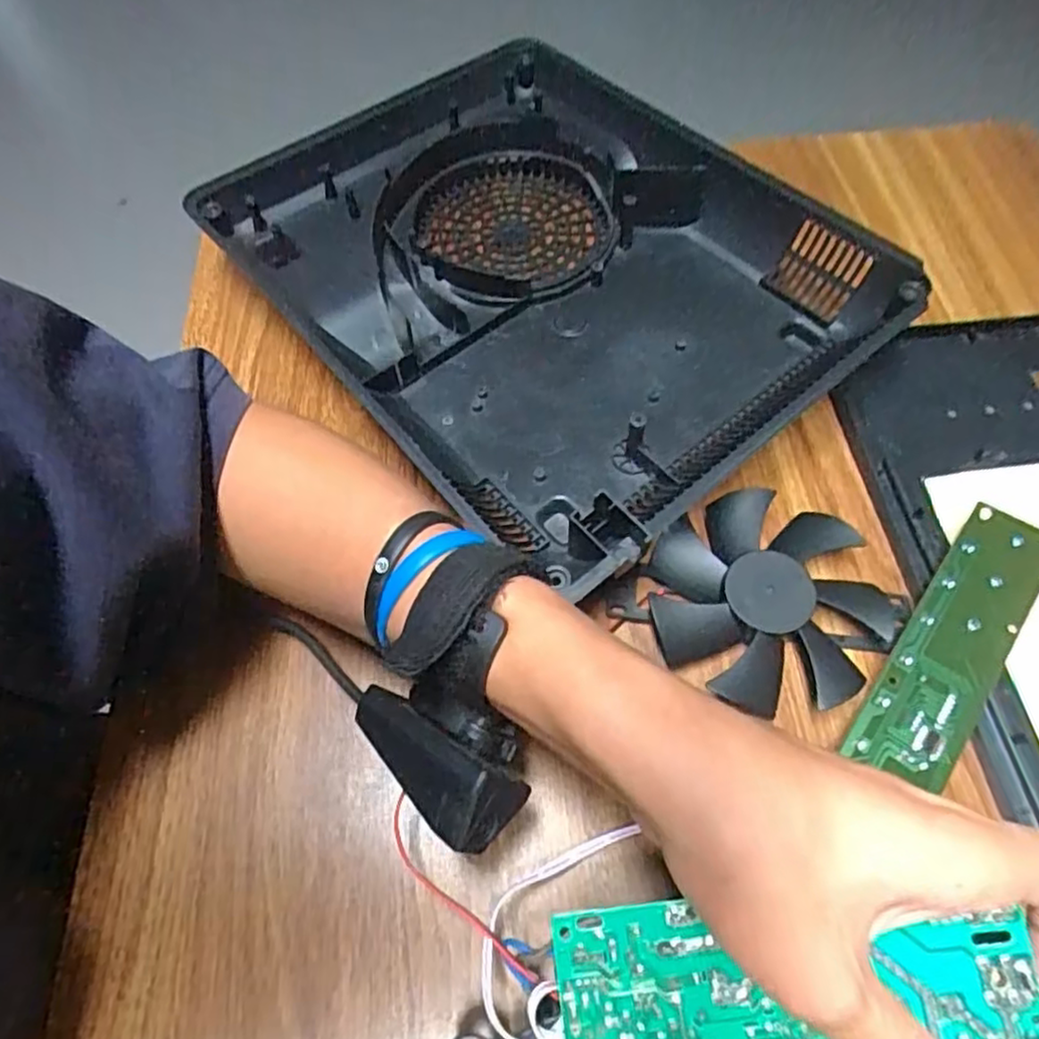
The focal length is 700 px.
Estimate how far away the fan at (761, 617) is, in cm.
32.2
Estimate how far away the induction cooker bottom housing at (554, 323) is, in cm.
41.0
